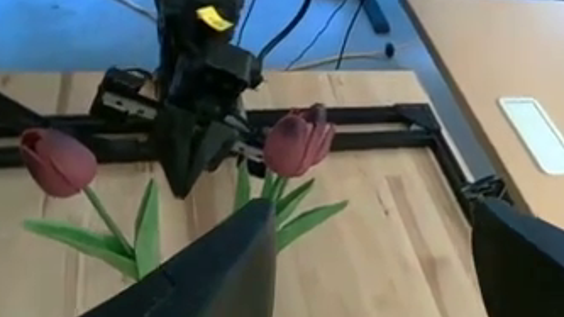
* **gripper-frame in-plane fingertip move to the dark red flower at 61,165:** 17cm left, 8cm down
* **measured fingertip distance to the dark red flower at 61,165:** 27cm
